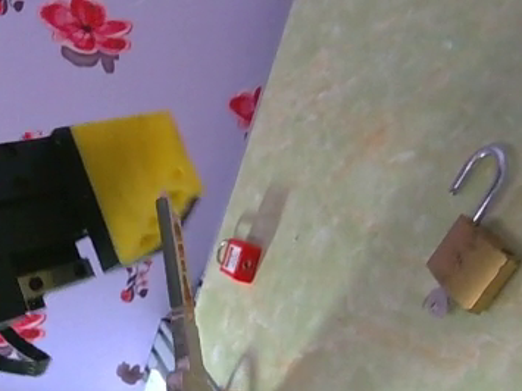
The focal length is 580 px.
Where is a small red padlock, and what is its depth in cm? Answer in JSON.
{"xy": [236, 257], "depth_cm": 60.5}
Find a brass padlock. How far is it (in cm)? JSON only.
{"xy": [472, 263], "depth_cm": 32.3}
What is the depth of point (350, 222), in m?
0.469
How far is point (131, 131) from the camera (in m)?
0.201
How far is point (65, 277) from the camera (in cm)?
20.9
